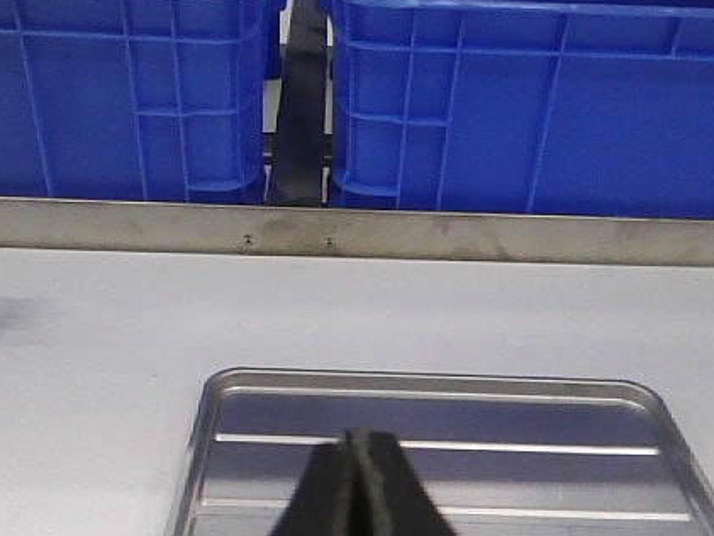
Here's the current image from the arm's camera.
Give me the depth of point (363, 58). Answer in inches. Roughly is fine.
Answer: 21 inches
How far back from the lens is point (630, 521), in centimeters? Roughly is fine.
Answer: 37 centimeters
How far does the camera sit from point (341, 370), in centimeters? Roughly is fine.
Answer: 47 centimeters
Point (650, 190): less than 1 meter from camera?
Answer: yes
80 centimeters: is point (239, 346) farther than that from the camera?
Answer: no
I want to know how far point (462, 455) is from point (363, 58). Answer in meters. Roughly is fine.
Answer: 0.26 meters
